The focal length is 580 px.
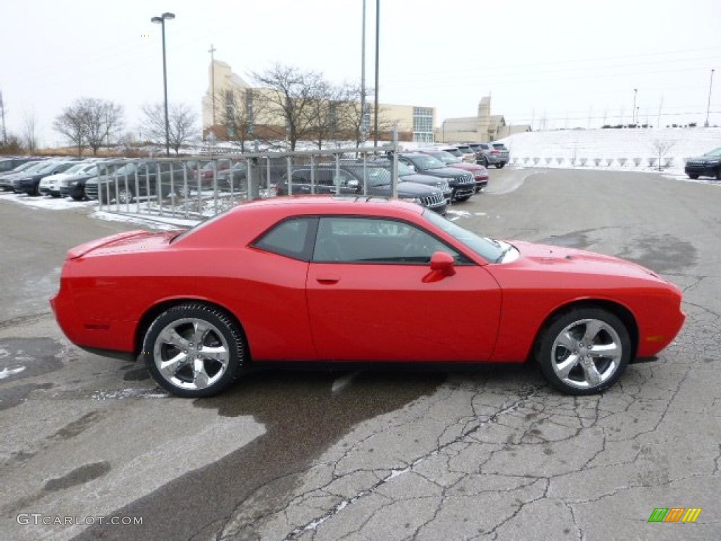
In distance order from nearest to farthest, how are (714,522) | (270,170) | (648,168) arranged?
1. (714,522)
2. (270,170)
3. (648,168)

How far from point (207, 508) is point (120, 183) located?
57.2 feet

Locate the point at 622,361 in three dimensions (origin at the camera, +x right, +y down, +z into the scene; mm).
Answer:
(1848, 638, 4102)

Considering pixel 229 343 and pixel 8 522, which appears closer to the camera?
pixel 8 522

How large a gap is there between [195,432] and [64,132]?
56498mm

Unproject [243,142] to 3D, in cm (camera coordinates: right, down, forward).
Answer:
(-472, -514, 2342)

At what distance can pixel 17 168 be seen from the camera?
3080 centimetres

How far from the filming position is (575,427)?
3682 millimetres

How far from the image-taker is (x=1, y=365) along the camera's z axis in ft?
16.6

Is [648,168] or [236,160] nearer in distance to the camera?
[236,160]

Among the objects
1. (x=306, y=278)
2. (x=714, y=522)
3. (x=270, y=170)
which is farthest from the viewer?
(x=270, y=170)

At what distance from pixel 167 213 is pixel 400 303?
45.4 feet

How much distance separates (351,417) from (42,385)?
256 cm

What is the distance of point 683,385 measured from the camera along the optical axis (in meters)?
4.30

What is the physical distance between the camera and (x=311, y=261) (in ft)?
13.4

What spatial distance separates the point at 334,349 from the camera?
13.4 ft

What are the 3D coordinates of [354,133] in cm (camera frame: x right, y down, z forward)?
(-26, -590, 2508)

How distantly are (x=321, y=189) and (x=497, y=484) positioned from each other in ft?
31.2

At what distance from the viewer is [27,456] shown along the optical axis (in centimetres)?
347

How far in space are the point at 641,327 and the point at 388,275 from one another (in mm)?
1821

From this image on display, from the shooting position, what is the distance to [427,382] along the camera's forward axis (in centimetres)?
441

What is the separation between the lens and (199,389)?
4184mm
